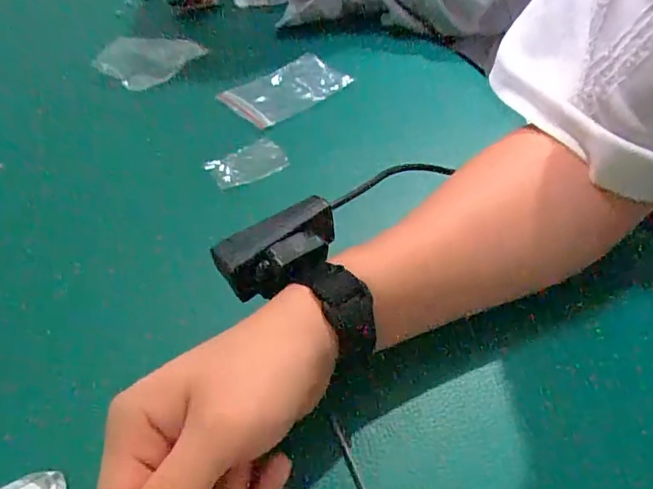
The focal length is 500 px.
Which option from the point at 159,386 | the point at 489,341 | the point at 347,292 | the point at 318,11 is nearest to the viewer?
the point at 159,386

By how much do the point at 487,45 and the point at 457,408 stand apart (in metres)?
0.51

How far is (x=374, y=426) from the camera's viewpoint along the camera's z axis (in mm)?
274

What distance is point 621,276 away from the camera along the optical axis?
0.32 metres

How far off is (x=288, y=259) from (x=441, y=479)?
0.14m

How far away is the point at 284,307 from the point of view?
0.811ft

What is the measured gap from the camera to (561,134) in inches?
12.16

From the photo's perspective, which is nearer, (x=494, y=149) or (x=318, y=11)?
(x=494, y=149)

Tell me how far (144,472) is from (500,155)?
10.46 inches

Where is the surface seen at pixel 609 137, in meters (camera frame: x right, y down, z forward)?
(0.165, -0.063, 0.291)

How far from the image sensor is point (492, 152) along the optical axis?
0.33 metres

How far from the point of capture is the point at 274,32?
625 mm

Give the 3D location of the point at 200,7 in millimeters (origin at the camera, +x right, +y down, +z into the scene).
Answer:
(-154, -291, 613)

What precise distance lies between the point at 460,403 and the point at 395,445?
0.153ft

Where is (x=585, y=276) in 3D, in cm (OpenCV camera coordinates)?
(16.5, 2.0, 31.8)

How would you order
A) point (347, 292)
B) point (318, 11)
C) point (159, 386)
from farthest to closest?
point (318, 11)
point (347, 292)
point (159, 386)

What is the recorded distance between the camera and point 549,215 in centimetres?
30.8

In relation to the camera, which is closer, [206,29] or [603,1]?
[603,1]

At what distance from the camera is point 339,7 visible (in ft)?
1.98

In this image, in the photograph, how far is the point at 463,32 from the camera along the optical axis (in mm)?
595

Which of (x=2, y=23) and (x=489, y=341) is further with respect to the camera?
(x=2, y=23)

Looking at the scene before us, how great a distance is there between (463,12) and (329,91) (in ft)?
0.68

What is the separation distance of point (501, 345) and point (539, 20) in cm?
21.6
